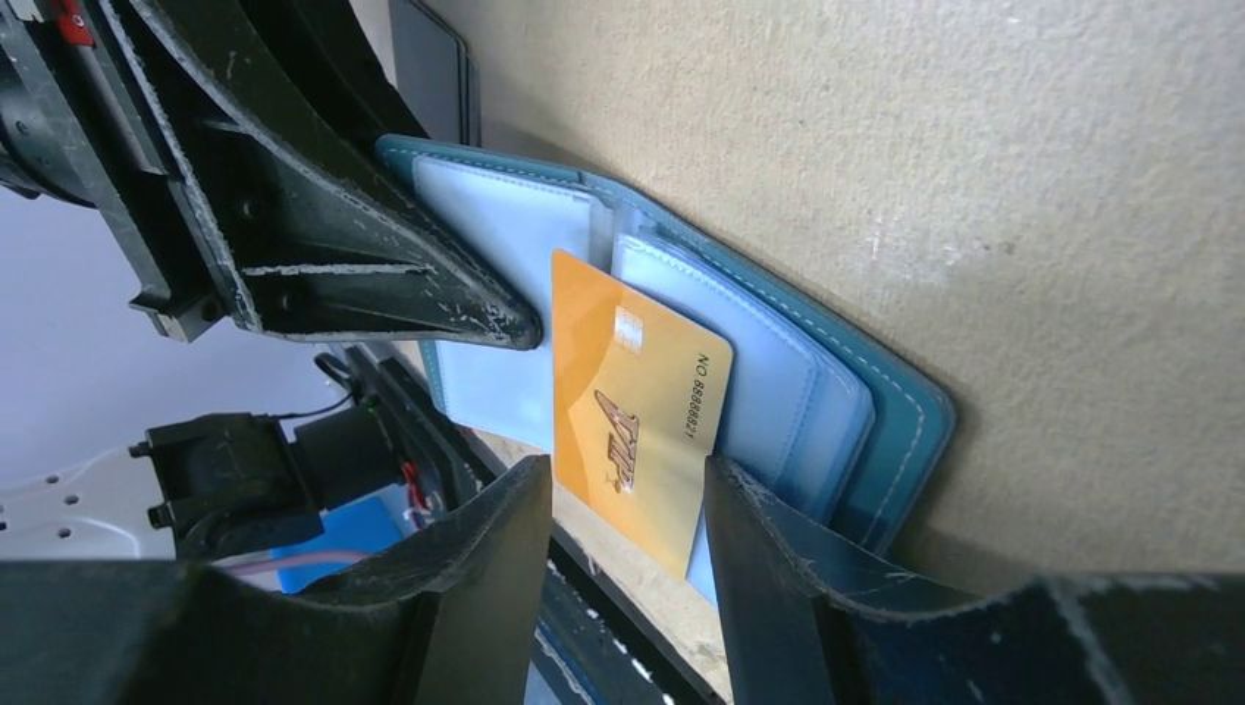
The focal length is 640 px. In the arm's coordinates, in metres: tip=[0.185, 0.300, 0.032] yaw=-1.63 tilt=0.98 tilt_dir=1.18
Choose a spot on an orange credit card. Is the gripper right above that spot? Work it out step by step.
Orange credit card: pixel (634, 404)
Spot straight below the gripper: (674, 451)
Offset right in the image ≈ -0.013 m
Offset up in the image ≈ 0.007 m
Image right, in the arm's axes = (cos(yaw), sin(yaw)) = (cos(-1.63), sin(-1.63)) = (-0.059, -0.998)
Image up, in the arm's axes = (-sin(yaw), cos(yaw)) = (0.998, -0.059)
Move = offset right × image right + offset up × image up = -0.013 × (-0.059, -0.998) + 0.007 × (0.998, -0.059) = (0.008, 0.013) m
Goal = tip + move = (0.185, 0.300) + (0.008, 0.013) = (0.193, 0.313) m
Length of the move = √(0.008² + 0.013²) = 0.015 m
Lined up (within 0.02 m)? 0.015 < 0.02, so yes
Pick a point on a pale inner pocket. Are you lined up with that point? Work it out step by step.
Pale inner pocket: pixel (764, 367)
Spot straight below the gripper: (674, 451)
Offset right in the image ≈ 0.022 m
Offset up in the image ≈ 0.033 m
Image right, in the arm's axes = (cos(yaw), sin(yaw)) = (cos(-1.63), sin(-1.63)) = (-0.059, -0.998)
Image up, in the arm's axes = (-sin(yaw), cos(yaw)) = (0.998, -0.059)
Move = offset right × image right + offset up × image up = 0.022 × (-0.059, -0.998) + 0.033 × (0.998, -0.059) = (0.032, -0.024) m
Goal = tip + move = (0.185, 0.300) + (0.032, -0.024) = (0.217, 0.276) m
Length of the move = √(0.032² + (-0.024)²) = 0.040 m
Lined up (within 0.02 m)? 0.040 ≥ 0.02, so no
